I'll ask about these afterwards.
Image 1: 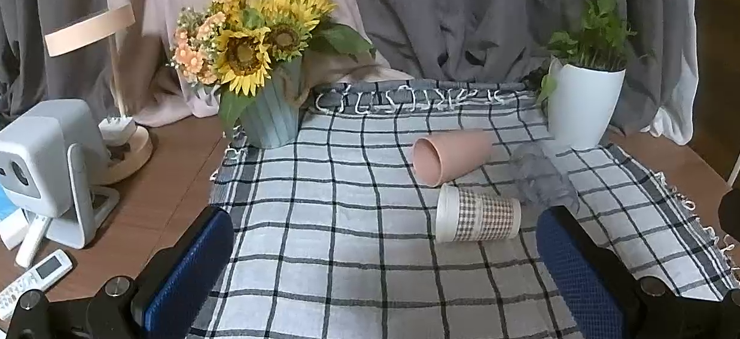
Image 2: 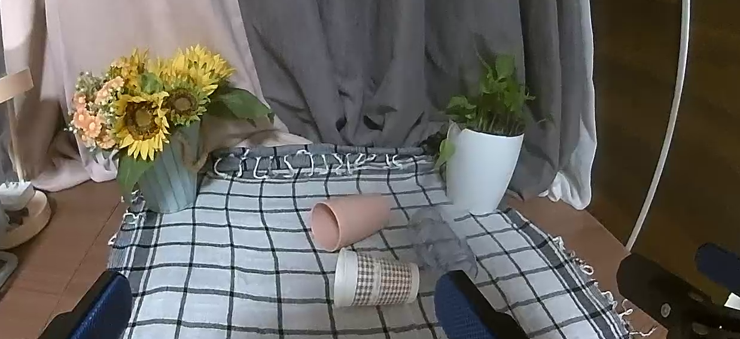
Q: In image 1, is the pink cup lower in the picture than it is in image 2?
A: no
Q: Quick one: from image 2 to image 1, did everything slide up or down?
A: up
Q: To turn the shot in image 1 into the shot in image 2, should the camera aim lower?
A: no
